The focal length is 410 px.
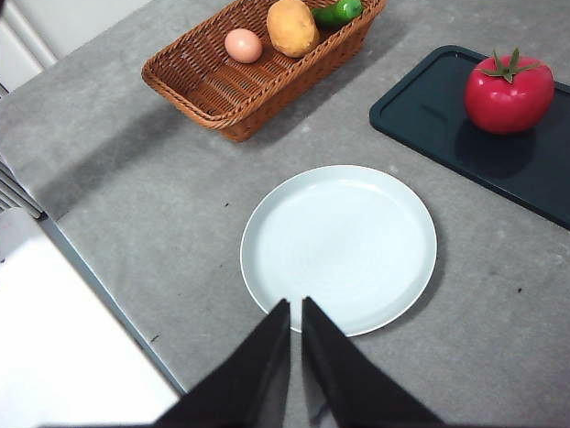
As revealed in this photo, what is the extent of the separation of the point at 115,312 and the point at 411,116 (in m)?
0.39

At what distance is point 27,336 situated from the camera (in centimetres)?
43.1

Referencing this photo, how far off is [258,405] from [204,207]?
0.41 m

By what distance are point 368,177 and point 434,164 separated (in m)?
0.07

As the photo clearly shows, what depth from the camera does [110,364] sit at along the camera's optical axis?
0.39 meters

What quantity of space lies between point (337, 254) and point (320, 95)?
0.24 metres

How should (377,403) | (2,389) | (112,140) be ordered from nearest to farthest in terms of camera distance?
(377,403) → (2,389) → (112,140)

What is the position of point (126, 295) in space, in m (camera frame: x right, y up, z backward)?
(-0.164, -0.085, -0.434)

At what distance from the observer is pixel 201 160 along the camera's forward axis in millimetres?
520

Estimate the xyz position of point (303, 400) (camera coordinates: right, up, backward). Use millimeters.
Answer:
(15, -152, -338)

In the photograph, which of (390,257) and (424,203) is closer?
(390,257)

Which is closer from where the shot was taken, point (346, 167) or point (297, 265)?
point (297, 265)

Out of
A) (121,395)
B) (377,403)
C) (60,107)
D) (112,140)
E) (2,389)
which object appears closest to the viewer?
(377,403)

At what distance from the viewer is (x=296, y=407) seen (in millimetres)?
337

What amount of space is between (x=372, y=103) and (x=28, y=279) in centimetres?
44.9

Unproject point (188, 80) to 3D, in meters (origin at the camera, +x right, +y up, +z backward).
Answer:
(-0.137, 0.190, -0.591)

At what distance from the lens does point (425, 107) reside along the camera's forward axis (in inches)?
18.87

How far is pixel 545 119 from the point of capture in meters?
0.43

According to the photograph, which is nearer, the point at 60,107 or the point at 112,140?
the point at 112,140

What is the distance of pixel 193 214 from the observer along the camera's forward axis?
1.552 feet

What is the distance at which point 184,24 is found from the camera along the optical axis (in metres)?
0.71

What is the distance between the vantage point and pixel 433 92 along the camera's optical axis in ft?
1.61

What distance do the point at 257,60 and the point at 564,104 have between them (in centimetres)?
38.8
